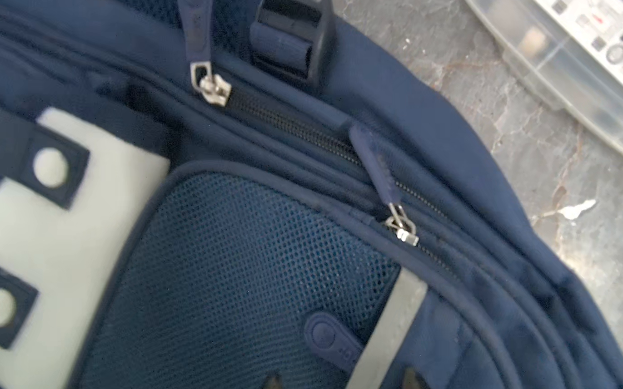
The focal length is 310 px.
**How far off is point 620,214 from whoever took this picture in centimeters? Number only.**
12.8

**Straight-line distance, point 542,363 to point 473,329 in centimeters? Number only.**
2.6

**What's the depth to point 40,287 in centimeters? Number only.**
13.7

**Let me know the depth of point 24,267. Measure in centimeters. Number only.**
13.9

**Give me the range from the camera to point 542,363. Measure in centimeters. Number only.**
8.4

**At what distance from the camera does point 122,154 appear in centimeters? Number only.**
12.9

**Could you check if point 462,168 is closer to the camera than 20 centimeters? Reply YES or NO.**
YES

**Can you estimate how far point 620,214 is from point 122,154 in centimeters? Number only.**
21.9

